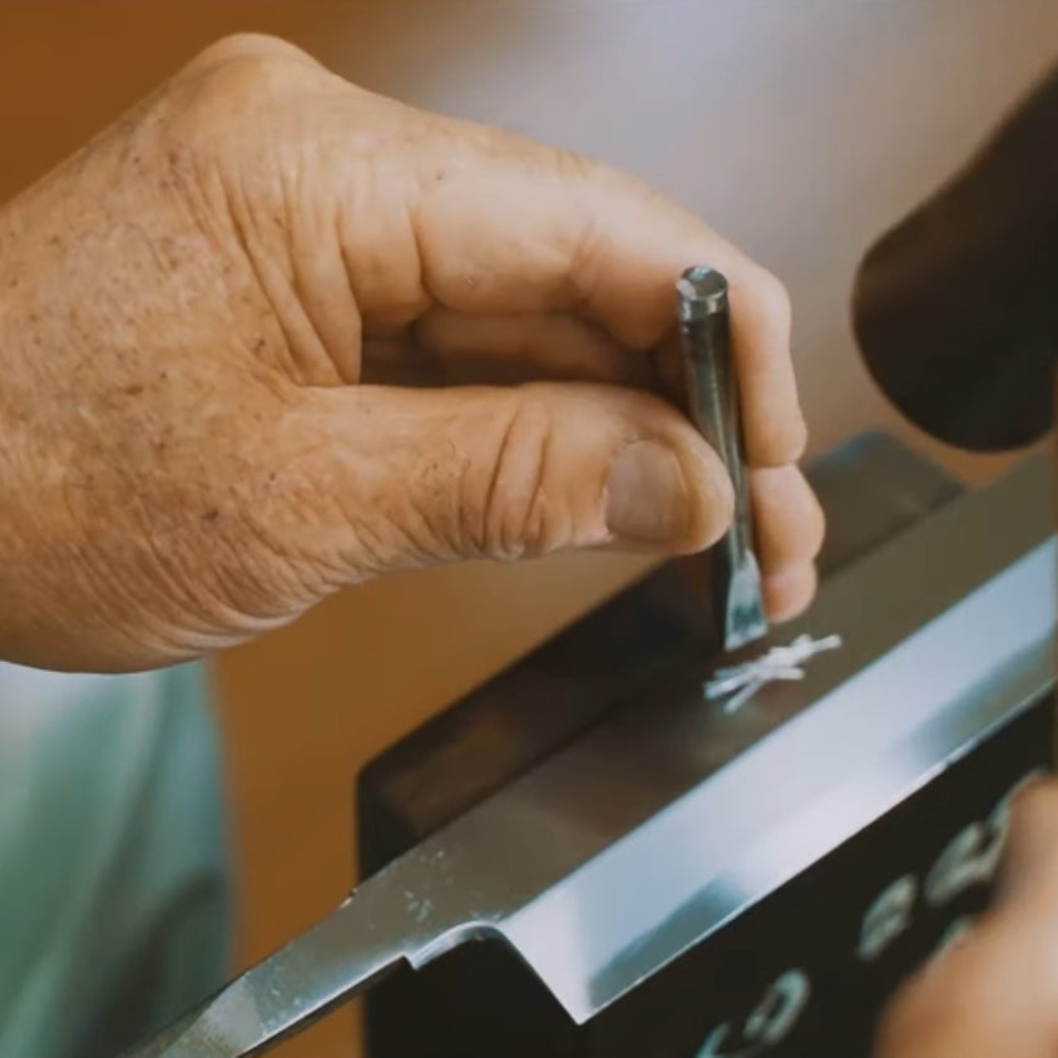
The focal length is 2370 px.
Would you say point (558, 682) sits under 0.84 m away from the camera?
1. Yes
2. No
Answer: 1.
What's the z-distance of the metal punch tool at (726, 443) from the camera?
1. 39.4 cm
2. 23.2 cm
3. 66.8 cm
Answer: 1.
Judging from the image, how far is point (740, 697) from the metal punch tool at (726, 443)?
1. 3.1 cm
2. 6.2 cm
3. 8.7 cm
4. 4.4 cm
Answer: 4.
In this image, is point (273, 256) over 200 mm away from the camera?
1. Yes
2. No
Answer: 1.
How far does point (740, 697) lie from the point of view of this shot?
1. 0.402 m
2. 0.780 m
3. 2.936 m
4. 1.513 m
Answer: 1.
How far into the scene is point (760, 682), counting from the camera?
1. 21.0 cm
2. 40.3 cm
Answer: 2.
